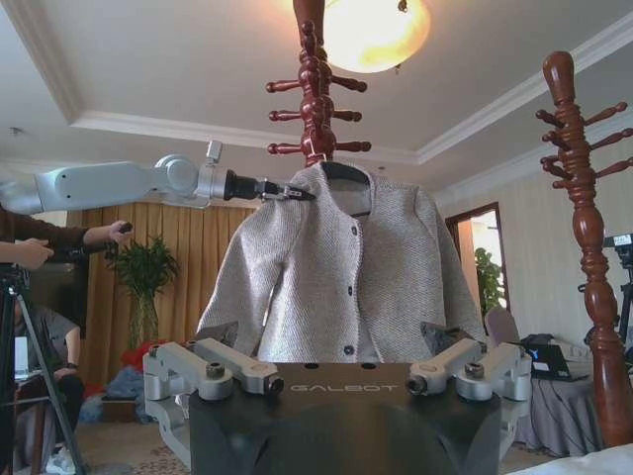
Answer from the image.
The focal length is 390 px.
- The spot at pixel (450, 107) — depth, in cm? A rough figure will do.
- Around 337 cm
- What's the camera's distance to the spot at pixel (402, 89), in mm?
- Around 3077 mm
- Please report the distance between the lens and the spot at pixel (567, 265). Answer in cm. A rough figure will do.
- Around 378 cm
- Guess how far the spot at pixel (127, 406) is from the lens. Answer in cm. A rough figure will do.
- Around 349 cm
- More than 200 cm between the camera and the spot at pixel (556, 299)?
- Yes
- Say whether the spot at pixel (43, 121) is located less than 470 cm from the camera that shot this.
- Yes
